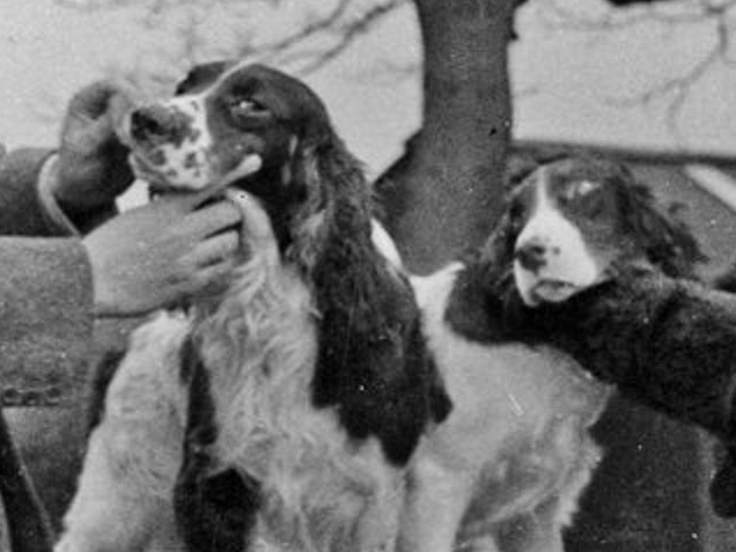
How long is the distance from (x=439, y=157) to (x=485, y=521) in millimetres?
3232

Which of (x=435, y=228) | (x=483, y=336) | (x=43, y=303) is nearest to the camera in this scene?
(x=43, y=303)

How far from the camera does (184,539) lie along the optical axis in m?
3.13

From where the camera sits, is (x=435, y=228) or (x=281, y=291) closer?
(x=281, y=291)

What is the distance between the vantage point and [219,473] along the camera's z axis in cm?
310

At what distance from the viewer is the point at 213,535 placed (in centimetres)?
310

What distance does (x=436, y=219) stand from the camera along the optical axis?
623 centimetres

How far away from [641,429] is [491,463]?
817mm

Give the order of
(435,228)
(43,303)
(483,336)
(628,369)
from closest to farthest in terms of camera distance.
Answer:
(43,303) → (628,369) → (483,336) → (435,228)

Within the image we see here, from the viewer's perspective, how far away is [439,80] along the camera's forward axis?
6.96m

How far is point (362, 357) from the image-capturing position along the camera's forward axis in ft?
10.2

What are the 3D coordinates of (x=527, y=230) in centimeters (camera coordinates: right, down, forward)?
(22, -6, 297)

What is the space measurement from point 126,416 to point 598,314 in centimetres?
101

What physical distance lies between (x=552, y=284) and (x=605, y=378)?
16 cm

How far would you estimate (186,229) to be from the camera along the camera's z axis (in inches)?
86.7

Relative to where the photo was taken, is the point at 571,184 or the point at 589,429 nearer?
the point at 571,184

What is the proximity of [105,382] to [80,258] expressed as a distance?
1515mm

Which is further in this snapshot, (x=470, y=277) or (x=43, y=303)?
(x=470, y=277)

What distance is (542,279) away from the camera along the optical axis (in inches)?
115

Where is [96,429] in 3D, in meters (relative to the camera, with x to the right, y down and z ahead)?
(-0.47, 0.27, 3.64)

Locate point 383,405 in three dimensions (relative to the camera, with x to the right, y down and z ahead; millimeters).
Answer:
(23, 192, 3132)

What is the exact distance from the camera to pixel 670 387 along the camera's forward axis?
2.73 meters

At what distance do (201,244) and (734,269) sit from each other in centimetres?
134
